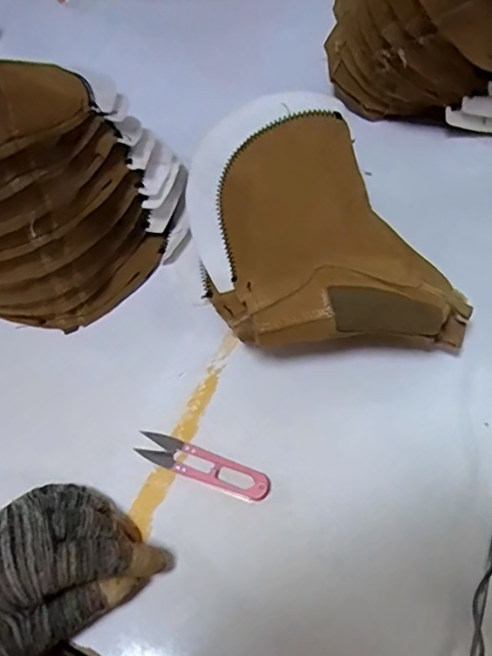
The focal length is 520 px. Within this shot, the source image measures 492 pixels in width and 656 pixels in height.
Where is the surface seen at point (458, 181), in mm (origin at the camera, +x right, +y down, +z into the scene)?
(237, -164, 586)

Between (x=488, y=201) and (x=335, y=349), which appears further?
(x=488, y=201)

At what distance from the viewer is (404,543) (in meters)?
0.353

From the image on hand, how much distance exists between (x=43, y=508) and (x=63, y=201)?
0.214 m

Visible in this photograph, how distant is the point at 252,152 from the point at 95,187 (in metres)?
0.133

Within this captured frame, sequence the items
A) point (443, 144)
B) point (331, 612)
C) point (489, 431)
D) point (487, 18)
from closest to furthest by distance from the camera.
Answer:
point (331, 612) < point (489, 431) < point (487, 18) < point (443, 144)

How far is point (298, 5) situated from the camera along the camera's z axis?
861 millimetres

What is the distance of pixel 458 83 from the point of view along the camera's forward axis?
0.497 m

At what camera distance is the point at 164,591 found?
34.4cm

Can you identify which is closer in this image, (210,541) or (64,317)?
(210,541)

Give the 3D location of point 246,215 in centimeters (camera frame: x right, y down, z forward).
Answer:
(0.0, -9.3, 43.7)

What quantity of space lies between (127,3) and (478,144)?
62.6cm

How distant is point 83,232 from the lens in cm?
41.7

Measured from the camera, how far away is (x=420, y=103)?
53.2cm

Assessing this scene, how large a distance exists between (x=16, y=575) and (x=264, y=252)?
280 mm

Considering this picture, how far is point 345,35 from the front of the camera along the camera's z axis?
20.74 inches

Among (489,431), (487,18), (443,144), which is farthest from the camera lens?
(443,144)

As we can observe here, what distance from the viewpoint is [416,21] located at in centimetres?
42.4

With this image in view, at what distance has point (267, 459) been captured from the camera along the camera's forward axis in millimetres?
385

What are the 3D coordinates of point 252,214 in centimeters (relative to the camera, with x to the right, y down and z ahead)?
(0.5, -9.4, 43.3)

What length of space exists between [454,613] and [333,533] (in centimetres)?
8.6

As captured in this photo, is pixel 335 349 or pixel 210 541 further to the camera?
pixel 335 349

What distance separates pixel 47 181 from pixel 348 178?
0.231 m
